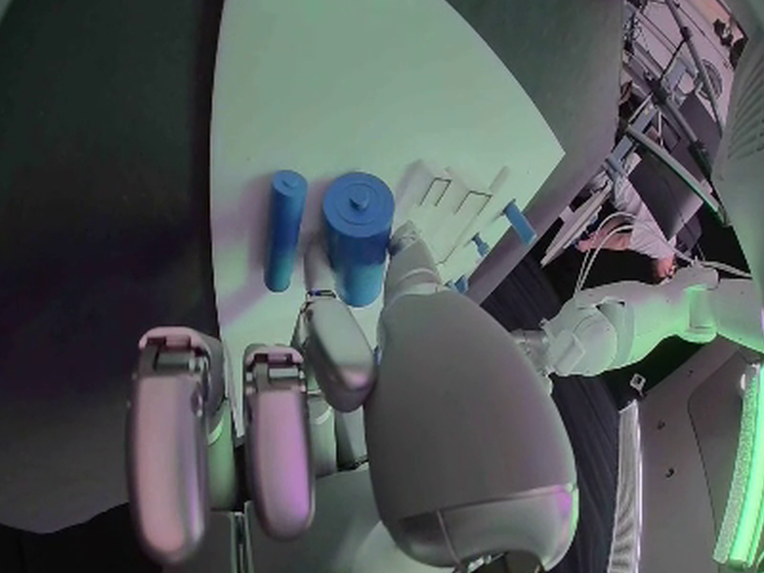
Depth to the thick blue cylinder, please.

4.3 in

Width of the thick blue cylinder please.

1.1 in

